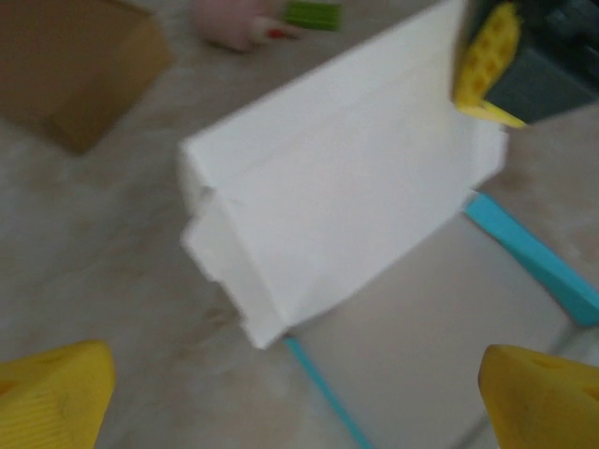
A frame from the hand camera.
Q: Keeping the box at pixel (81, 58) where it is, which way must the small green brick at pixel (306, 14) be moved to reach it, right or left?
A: Left
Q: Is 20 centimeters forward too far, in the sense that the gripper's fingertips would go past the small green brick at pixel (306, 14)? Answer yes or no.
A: No
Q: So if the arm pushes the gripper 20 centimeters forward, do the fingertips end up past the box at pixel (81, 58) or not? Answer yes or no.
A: No
